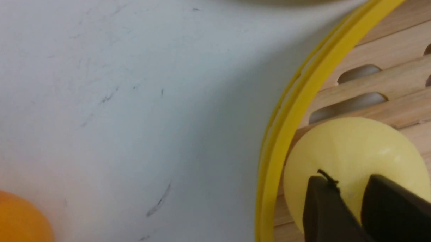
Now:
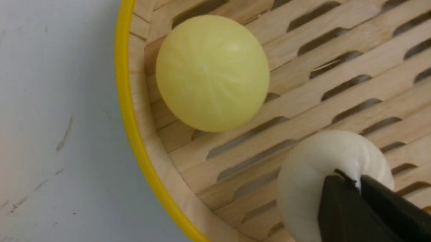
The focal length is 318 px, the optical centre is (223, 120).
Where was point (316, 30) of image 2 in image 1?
out of view
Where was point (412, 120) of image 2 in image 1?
out of view
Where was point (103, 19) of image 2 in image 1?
[224, 86]
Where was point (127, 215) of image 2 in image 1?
out of view
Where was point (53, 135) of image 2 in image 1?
[146, 200]
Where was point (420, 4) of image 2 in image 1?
out of view
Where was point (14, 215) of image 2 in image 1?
out of view
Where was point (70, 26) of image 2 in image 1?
[187, 88]
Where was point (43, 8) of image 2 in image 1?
[163, 65]
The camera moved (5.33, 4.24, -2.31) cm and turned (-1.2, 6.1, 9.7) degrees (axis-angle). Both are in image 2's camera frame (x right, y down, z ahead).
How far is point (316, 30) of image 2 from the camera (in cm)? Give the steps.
Match in image 1: out of view, so can't triangulate
Depth ≈ 17.9 cm
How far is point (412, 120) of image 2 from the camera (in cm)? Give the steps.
Match in image 1: out of view, so can't triangulate
Depth ≈ 18.0 cm
